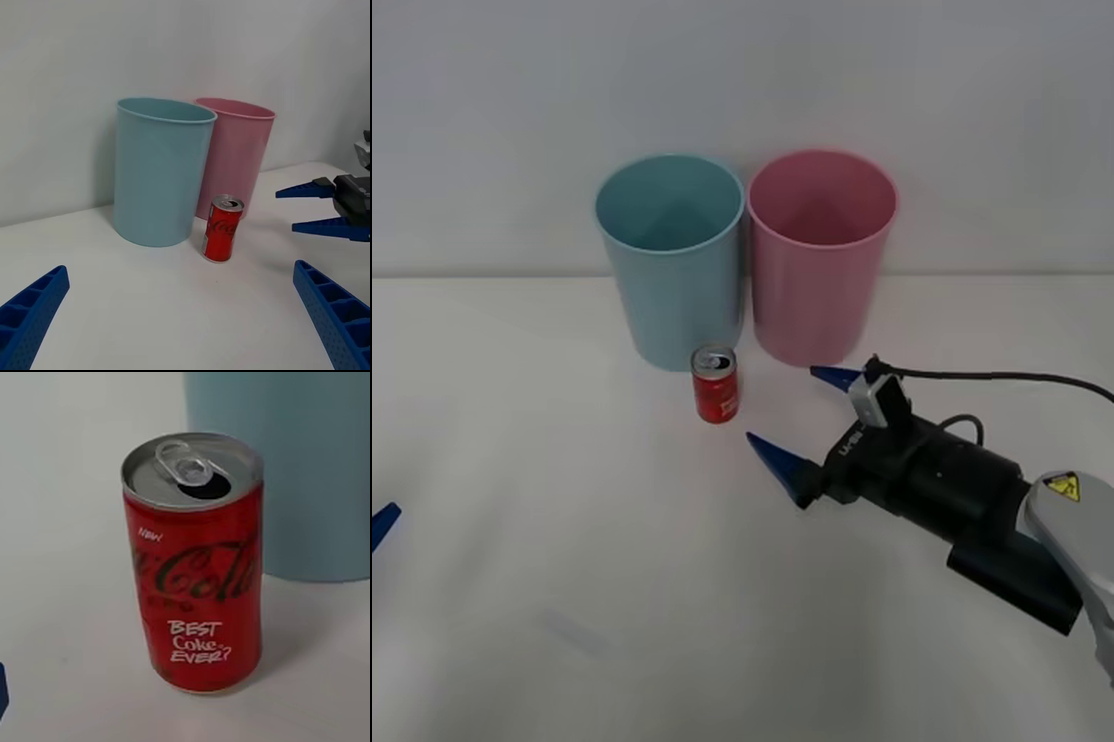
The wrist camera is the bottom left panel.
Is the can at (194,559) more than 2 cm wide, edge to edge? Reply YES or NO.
YES

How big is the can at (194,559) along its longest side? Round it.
Around 11 cm long.

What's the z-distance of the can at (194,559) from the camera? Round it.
It's 21 cm away.

